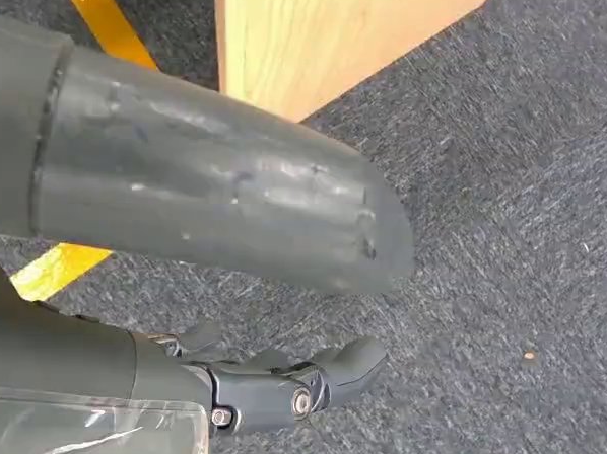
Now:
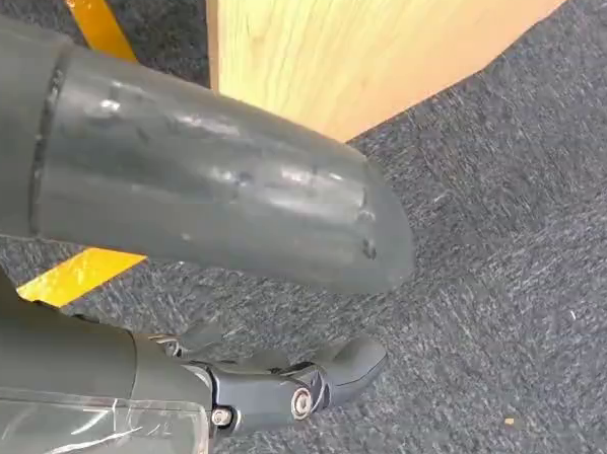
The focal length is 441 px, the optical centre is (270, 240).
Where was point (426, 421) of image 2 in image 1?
[447, 361]
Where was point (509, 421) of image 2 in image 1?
[528, 355]
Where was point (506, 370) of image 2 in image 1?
[522, 306]
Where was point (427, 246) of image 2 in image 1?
[436, 190]
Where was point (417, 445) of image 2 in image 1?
[440, 385]
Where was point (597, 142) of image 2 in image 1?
[601, 72]
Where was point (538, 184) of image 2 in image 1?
[543, 120]
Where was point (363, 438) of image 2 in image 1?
[386, 382]
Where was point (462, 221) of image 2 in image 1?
[469, 162]
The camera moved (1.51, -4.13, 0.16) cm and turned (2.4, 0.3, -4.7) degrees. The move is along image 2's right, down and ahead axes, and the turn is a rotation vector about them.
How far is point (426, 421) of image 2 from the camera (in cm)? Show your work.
Match in image 1: (447, 361)
Lens distortion: small
Corrected for the turn = (447, 361) rotated by (-2.4, -0.3, 4.7) degrees = (435, 395)
Shift in y = 395 - 421 = -26 px
Pixels from centre = 395 - 240 = 155 px
Depth = (focal length × move down - pixels from centre × move ahead) / shift = (441 × (-4.13) - 155 × 0.16) / (-26) = (-1821.33 - 24.8) / (-26) = -1846.13 / (-26) = 71.0 cm
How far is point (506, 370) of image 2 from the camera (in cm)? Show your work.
Match in image 1: (522, 306)
Lens distortion: small
Corrected for the turn = (522, 306) rotated by (-2.4, -0.3, 4.7) degrees = (514, 345)
Shift in y = 345 - 370 = -25 px
Pixels from centre = 345 - 240 = 105 px
Depth = (focal length × move down - pixels from centre × move ahead) / shift = (441 × (-4.13) - 105 × 0.16) / (-25) = (-1821.33 - 16.8) / (-25) = -1838.13 / (-25) = 73.5 cm
